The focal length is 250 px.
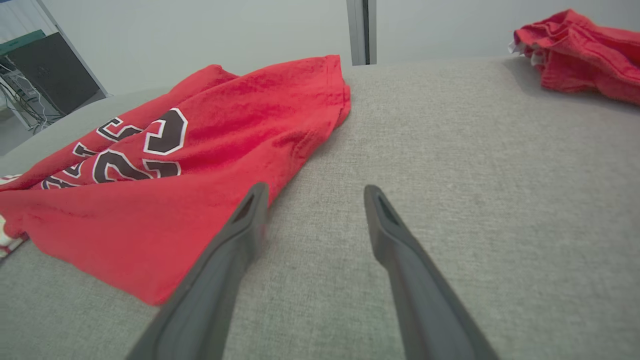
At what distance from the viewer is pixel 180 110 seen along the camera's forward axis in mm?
201

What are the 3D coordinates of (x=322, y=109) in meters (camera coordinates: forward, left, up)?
(0.236, -0.005, 0.066)

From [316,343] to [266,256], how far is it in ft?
0.177

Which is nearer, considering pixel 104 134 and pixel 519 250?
pixel 519 250

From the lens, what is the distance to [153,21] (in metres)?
0.667

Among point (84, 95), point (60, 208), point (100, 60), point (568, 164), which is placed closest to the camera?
point (568, 164)

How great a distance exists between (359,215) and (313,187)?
4.1 centimetres

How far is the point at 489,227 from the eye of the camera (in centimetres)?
13.2

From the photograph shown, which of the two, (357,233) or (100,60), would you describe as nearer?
(357,233)

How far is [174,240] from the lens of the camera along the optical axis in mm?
161

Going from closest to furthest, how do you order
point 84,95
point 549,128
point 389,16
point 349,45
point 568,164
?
point 568,164 < point 549,128 < point 389,16 < point 349,45 < point 84,95

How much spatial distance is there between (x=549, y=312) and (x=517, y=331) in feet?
0.059

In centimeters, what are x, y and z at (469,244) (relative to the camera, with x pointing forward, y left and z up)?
(12.8, -8.1, -3.6)

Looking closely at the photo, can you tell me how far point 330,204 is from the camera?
162 millimetres

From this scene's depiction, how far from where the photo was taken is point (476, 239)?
12.9 centimetres

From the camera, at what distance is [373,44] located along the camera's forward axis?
1.893ft

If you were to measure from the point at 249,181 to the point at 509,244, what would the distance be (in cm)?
16.0

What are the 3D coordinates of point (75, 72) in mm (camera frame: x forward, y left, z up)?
(1628, 1694, 731)

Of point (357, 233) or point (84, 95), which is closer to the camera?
point (357, 233)

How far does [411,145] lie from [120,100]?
53.0 cm

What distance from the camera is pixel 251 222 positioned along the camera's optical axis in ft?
0.270

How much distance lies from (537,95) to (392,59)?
1.425 feet

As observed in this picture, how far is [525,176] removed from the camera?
0.150 meters
